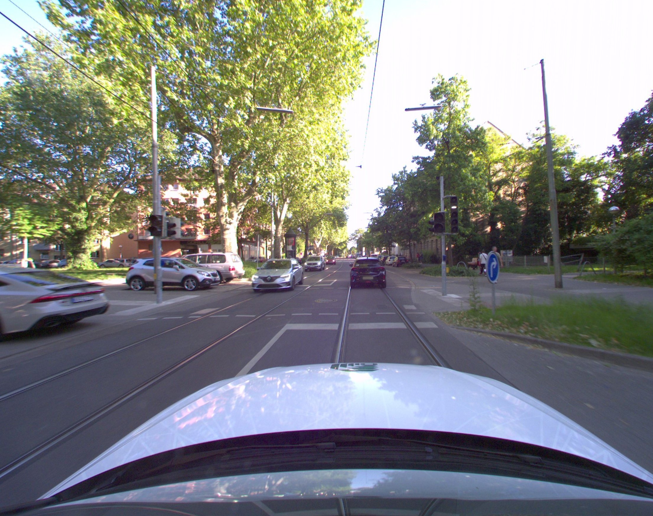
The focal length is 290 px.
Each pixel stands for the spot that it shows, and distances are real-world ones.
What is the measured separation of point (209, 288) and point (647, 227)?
65.4 ft

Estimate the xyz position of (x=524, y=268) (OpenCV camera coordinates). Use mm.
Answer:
(14426, 759, 19610)

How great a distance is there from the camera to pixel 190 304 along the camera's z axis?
10.3 metres

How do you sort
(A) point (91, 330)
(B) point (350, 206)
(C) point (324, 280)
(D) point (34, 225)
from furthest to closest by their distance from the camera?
(B) point (350, 206), (D) point (34, 225), (C) point (324, 280), (A) point (91, 330)

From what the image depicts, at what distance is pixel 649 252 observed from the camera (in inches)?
407

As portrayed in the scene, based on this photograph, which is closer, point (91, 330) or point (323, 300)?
point (91, 330)

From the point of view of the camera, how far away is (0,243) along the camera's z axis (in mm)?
56542

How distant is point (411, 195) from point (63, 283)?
63.7 ft

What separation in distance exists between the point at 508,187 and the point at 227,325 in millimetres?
33068

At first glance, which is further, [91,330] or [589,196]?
[589,196]

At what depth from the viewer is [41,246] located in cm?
5596

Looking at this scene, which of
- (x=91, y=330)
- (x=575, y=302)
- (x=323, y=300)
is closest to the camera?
(x=575, y=302)

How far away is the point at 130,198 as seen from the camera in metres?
38.5

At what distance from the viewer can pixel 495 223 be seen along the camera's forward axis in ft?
97.5

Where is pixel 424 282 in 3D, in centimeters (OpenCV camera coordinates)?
(535, 130, 1503)

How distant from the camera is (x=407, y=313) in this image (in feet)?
24.1

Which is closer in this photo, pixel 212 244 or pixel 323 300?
pixel 323 300

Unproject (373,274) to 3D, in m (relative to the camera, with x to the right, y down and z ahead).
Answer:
(2.16, 0.72, 12.61)

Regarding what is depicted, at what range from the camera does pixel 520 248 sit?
32274mm

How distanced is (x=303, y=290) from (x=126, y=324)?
6.67 m

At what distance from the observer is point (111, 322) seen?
7.76m

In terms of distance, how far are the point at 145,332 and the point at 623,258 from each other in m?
18.7

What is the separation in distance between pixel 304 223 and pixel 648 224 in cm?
4956
